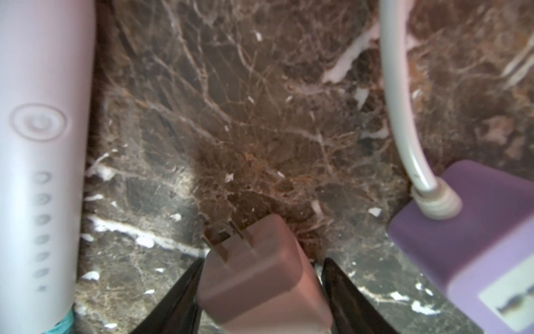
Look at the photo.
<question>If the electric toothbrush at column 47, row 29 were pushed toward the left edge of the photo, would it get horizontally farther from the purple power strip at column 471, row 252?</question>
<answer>yes</answer>
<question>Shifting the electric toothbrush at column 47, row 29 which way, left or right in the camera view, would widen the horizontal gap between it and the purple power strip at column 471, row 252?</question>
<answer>left</answer>
